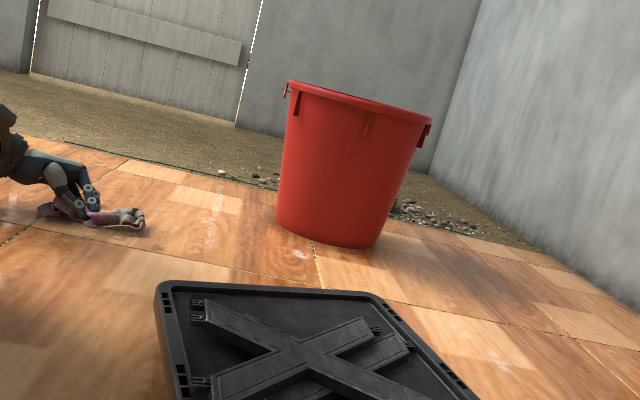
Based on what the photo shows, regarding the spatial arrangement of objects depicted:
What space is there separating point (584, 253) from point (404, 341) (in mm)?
937

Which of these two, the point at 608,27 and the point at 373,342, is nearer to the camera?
the point at 373,342

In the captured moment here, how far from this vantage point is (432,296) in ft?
2.723

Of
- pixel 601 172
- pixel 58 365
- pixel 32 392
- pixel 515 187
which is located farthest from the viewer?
pixel 515 187

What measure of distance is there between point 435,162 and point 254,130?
2.656ft

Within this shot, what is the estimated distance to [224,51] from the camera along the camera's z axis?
2236 millimetres

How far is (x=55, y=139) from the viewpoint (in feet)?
3.958

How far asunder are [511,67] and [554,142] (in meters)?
0.468

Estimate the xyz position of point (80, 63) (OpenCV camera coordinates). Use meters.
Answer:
(-1.003, -0.571, 2.207)

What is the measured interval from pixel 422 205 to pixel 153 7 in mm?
1413

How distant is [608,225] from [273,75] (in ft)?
4.793

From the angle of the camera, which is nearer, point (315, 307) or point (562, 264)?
point (315, 307)

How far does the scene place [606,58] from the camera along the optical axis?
132.6cm

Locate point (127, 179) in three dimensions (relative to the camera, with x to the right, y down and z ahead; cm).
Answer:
(-37.6, -4.0, 103.0)

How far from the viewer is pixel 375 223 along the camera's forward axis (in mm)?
969

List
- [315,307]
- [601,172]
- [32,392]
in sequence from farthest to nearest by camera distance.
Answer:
[601,172]
[315,307]
[32,392]

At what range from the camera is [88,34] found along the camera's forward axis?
2.184m

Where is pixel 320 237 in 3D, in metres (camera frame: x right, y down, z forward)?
(0.001, 0.067, 0.945)

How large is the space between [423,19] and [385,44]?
190 mm

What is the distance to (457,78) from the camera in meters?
2.306

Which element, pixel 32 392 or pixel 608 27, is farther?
pixel 608 27

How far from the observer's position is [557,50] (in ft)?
5.120

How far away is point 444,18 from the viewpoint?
2238mm
